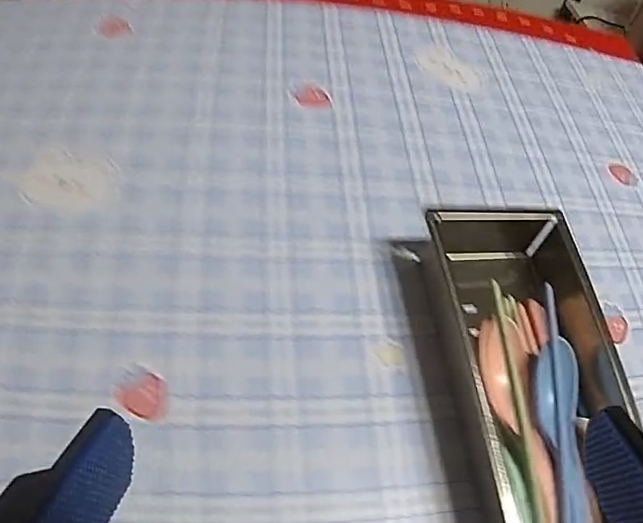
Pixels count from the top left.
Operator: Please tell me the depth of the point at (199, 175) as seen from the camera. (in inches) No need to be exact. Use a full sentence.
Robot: The point at (199, 175) lies at roughly 14 inches from the camera.
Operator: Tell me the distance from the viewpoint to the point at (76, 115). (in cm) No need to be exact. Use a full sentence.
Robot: In this image, the depth of the point at (76, 115) is roughly 37 centimeters.
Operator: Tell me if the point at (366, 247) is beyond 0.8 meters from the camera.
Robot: Nope
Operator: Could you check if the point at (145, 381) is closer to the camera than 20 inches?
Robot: Yep
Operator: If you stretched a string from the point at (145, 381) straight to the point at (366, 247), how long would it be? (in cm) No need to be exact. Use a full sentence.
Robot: The vector from the point at (145, 381) to the point at (366, 247) has a length of 15 centimeters.
